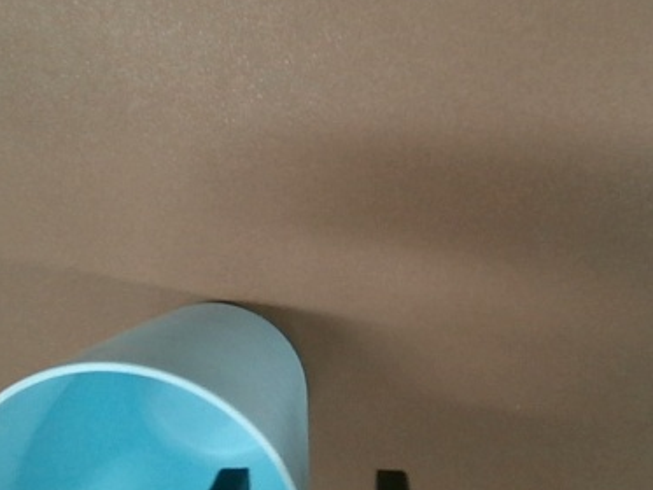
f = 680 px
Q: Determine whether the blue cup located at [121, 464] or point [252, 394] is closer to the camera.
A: Point [252, 394], by the look of it.
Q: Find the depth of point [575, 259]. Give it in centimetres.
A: Approximately 20.1 cm.
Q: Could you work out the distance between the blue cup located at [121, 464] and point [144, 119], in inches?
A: About 4.0 in apart.
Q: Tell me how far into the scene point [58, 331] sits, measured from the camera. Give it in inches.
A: The depth is 8.6 in.
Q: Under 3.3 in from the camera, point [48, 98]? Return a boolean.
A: false
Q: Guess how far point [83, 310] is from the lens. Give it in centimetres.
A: About 21.6 cm.
